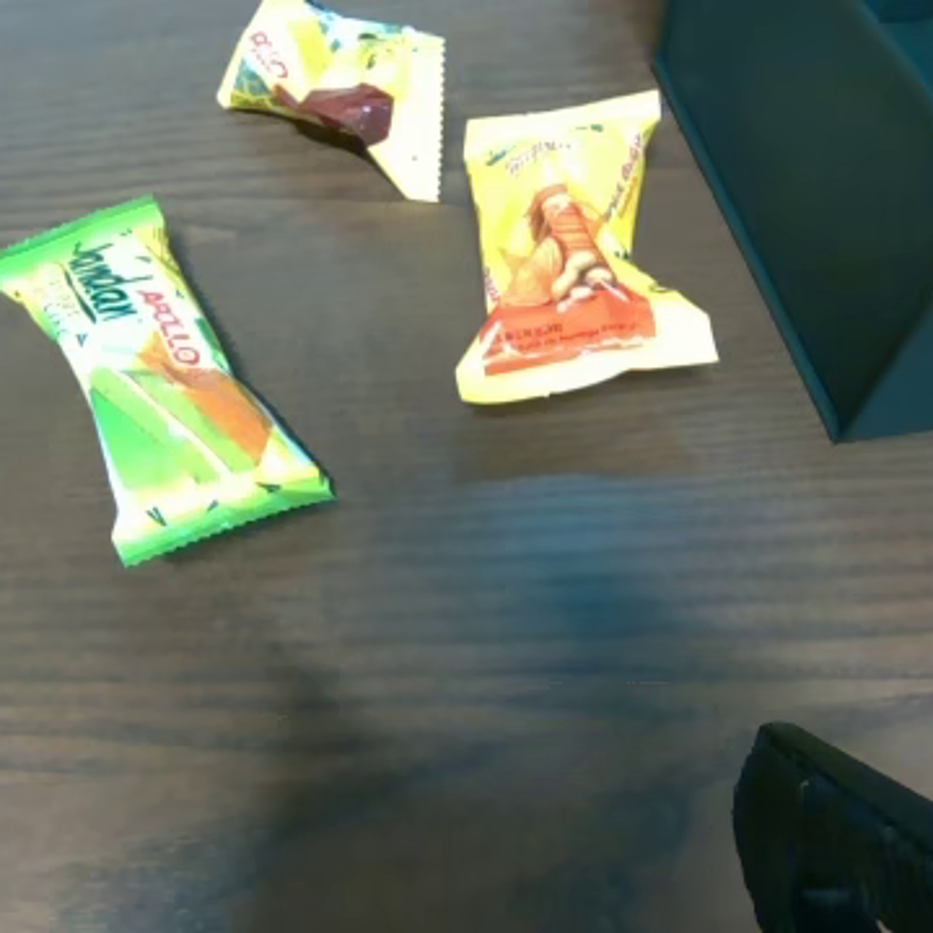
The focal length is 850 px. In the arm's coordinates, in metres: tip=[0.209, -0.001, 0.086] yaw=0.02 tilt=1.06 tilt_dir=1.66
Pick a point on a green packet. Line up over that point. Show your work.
Green packet: at (211, 467)
Spot straight below the gripper: (393, 895)
Error right in the image ≈ -0.042 m
Error up in the image ≈ 0.094 m
Image right, in the arm's axes = (cos(yaw), sin(yaw)) = (cos(0.02), sin(0.02)) = (1.000, 0.020)
Image up, in the arm's axes = (-sin(yaw), cos(yaw)) = (-0.020, 1.000)
Move = error right × image right + error up × image up = -0.042 × (1.000, 0.020) + 0.094 × (-0.020, 1.000) = (-0.044, 0.093) m
Target = tip + move = (0.209, -0.001) + (-0.044, 0.093) = (0.165, 0.092) m
Length of the move = √((-0.044)² + 0.093²) = 0.103 m
Already lined up (within 0.02 m)? 0.103 ≥ 0.02, so no
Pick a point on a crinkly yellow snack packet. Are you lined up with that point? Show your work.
Crinkly yellow snack packet: at (343, 73)
Spot straight below the gripper: (393, 895)
Error right in the image ≈ -0.009 m
Error up in the image ≈ 0.250 m
Image right, in the arm's axes = (cos(yaw), sin(yaw)) = (cos(0.02), sin(0.02)) = (1.000, 0.020)
Image up, in the arm's axes = (-sin(yaw), cos(yaw)) = (-0.020, 1.000)
Move = error right × image right + error up × image up = -0.009 × (1.000, 0.020) + 0.250 × (-0.020, 1.000) = (-0.014, 0.250) m
Target = tip + move = (0.209, -0.001) + (-0.014, 0.250) = (0.195, 0.249) m
Length of the move = √((-0.014)² + 0.250²) = 0.250 m
Lined up (within 0.02 m)? 0.250 ≥ 0.02, so no
